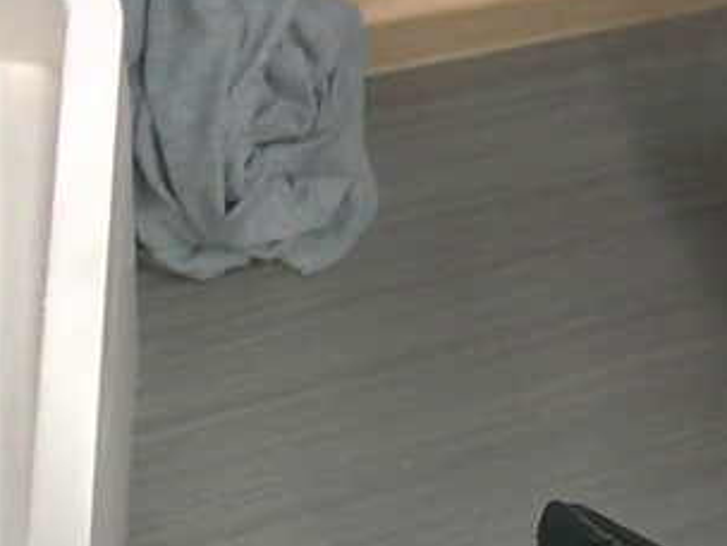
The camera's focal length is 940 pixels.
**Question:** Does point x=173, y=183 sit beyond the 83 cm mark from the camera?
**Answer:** no

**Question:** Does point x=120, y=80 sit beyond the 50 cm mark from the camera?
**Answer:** no

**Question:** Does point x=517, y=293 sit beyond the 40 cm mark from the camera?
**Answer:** yes

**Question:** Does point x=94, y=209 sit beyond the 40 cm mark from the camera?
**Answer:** no

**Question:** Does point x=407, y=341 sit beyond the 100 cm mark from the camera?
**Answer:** no

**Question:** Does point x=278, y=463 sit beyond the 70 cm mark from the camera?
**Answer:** no

